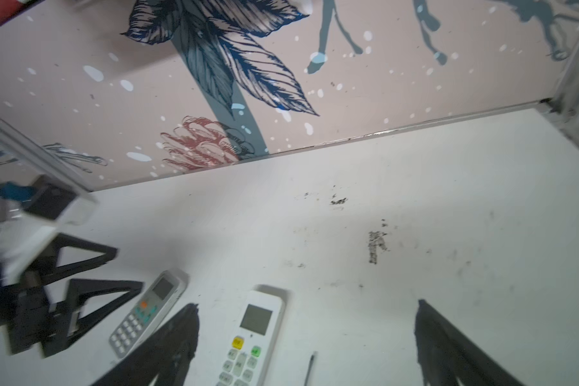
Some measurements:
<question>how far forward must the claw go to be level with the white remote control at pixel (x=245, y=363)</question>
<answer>7.0 cm</answer>
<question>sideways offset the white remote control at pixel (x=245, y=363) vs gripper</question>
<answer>6.6 cm left</answer>
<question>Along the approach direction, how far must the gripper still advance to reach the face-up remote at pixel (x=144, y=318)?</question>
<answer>14.1 cm</answer>
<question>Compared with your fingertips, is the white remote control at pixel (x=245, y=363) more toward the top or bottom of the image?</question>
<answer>bottom</answer>
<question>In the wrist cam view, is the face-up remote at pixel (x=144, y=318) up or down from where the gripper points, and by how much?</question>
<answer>20.7 cm down</answer>
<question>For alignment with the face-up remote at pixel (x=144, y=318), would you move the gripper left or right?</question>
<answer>left</answer>
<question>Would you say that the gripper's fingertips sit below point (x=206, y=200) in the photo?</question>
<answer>yes</answer>
